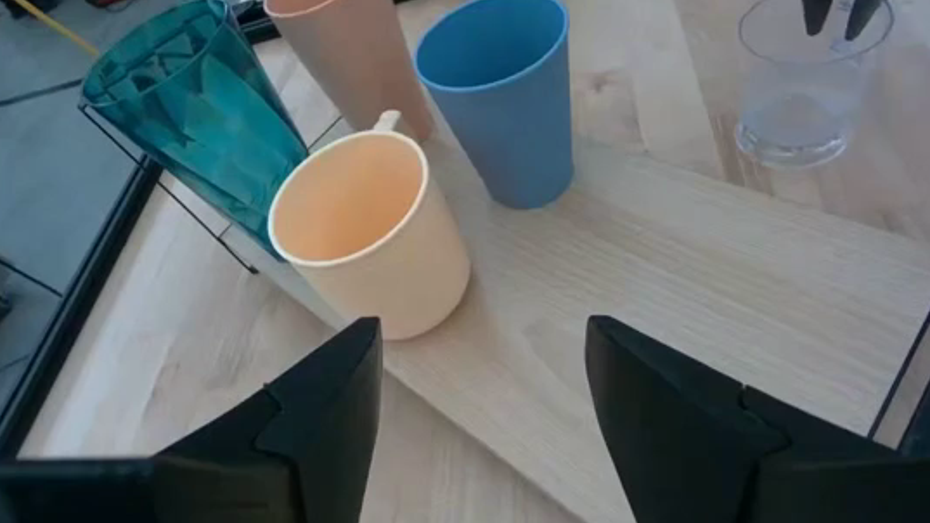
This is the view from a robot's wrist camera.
What forward distance along the gripper's pointing direction separates the fingertips from the orange cup located at x=329, y=40 (millimeters)? Roughly is fine. Say it as you would aloud.
Two hundred fifty-eight millimetres.

Relative to the gripper's current aim, how far over and up or down is the blue cup located at x=490, y=52 (millimeters)? Roughly is fine. Say it as you would aloud.
Right by twenty-one millimetres / up by fifty-one millimetres.

how to center the jaws on the orange cup located at x=329, y=40? left or right, up or down, how much
(in millimeters) Roughly is fine. Say it as you would aloud.
Left by seventy-four millimetres / up by fifty-eight millimetres.

